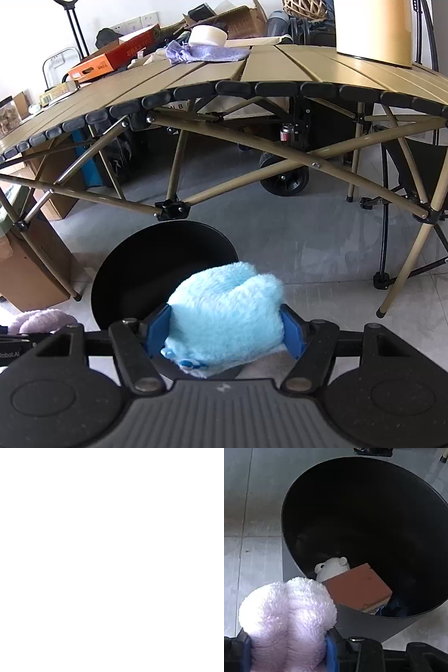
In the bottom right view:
Where along the depth axis is the spot at (x=317, y=654), counting from the camera? A rough figure will do. Don't use digits. One hundred eighteen millimetres.
Tell me the distance between the camera and the black bin at (x=422, y=519). A rough figure will do. Don't use digits. Three hundred seventy-nine millimetres.
Does the spot at (x=258, y=469) lie beyond 1000 millimetres of the camera? Reply YES or NO. NO.
Estimate the distance that separates the brown box at (x=357, y=589) and the black bin at (x=422, y=519). A rough figure will do. Don't use digits. One hundred forty-two millimetres.
The spot at (x=268, y=482) is it farther from camera than the small white plush toy at (x=331, y=567)? Reply YES or NO. YES.
